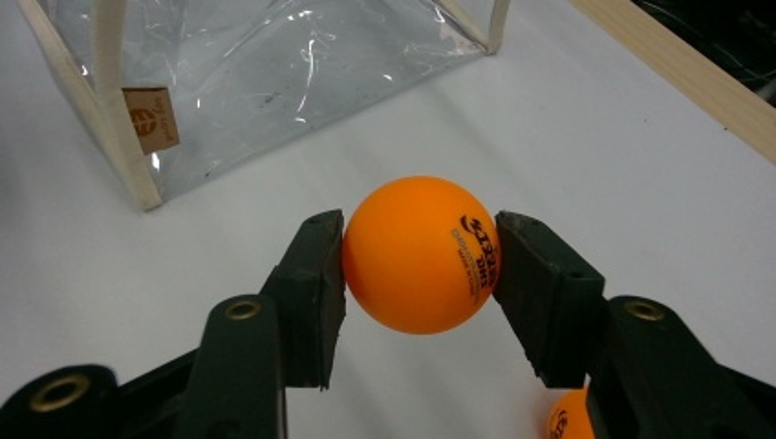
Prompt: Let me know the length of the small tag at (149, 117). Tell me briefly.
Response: around 1.1 inches

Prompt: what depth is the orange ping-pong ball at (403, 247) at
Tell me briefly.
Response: About 2.9 inches.

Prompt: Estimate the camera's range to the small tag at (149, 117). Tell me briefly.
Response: Maybe 7.0 inches.

